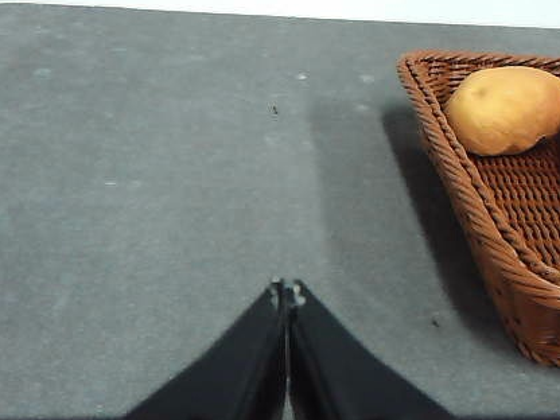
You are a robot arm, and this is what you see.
The depth of the spot at pixel column 294, row 98 is 532mm.
The estimated distance from the spot at pixel column 294, row 98 to the spot at pixel column 8, row 373 is 338mm.
In camera coordinates, the spot at pixel column 190, row 133 has a depth of 463mm.
The distance from the camera to the spot at pixel column 256, row 73 comes out to 576mm.
From where the picture was taken, the spot at pixel column 220, row 182 is about 407mm away.
From the lens, the spot at pixel column 8, row 373 is about 268mm away.
Looking through the camera, the spot at pixel column 168, row 115 is about 487mm away.
